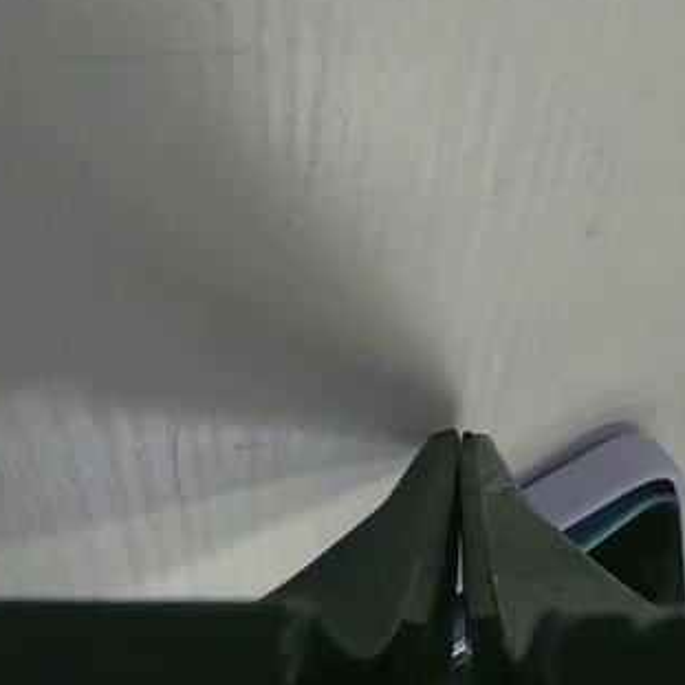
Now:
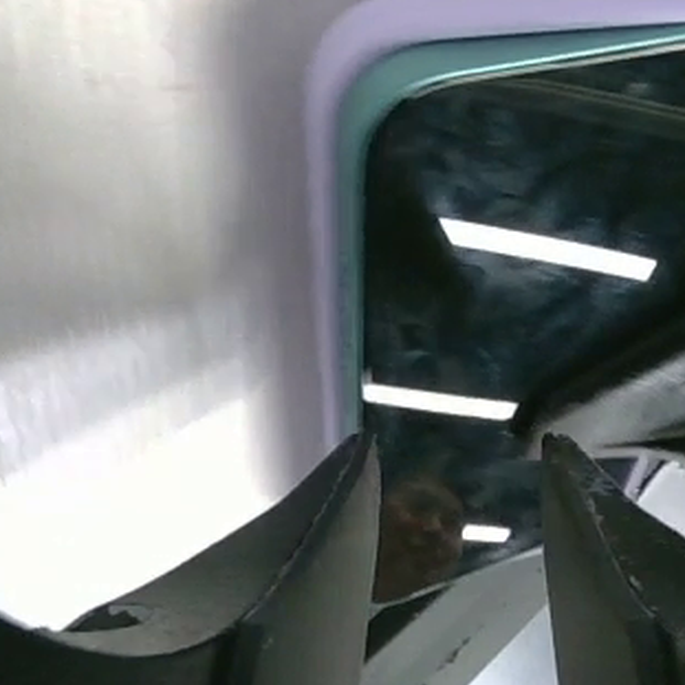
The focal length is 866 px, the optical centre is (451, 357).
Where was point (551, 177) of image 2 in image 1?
moved
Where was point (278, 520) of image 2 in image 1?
on the gripper
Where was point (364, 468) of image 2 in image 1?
on the gripper
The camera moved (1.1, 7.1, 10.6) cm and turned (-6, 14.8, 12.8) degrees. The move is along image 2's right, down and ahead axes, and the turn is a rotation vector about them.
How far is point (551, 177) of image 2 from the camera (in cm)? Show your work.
In image 1: it moved, so can't triangulate
Depth by eye ≈ 13.5 cm
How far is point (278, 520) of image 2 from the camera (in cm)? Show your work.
In image 1: it moves with the camera, so can't triangulate
Depth by eye ≈ 10.2 cm
